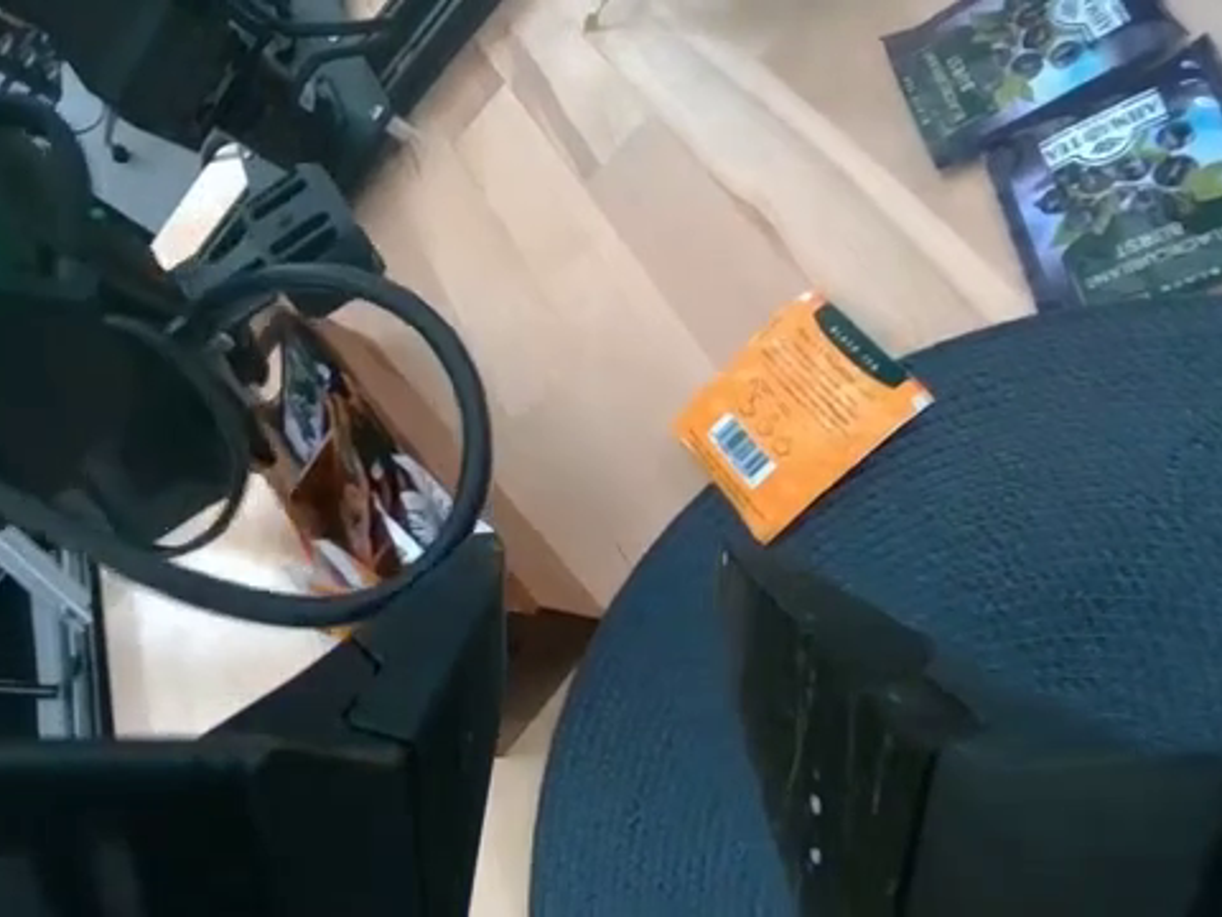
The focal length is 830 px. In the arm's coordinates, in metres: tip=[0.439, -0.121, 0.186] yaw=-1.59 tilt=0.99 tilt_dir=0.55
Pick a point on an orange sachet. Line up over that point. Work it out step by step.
Orange sachet: pixel (803, 406)
Spot straight below the gripper: (974, 723)
Gap right in the image ≈ -0.032 m
Gap up in the image ≈ 0.110 m
Image right, in the arm's axes = (cos(yaw), sin(yaw)) = (cos(-1.59), sin(-1.59)) = (-0.019, -1.000)
Image up, in the arm's axes = (-sin(yaw), cos(yaw)) = (1.000, -0.019)
Move = gap right × image right + gap up × image up = -0.032 × (-0.019, -1.000) + 0.110 × (1.000, -0.019) = (0.111, 0.030) m
Goal = tip + move = (0.439, -0.121) + (0.111, 0.030) = (0.550, -0.091) m
Distance to move = √(0.111² + 0.030²) = 0.115 m
Lined up to begin with (within 0.02 m)? 0.115 ≥ 0.02, so no
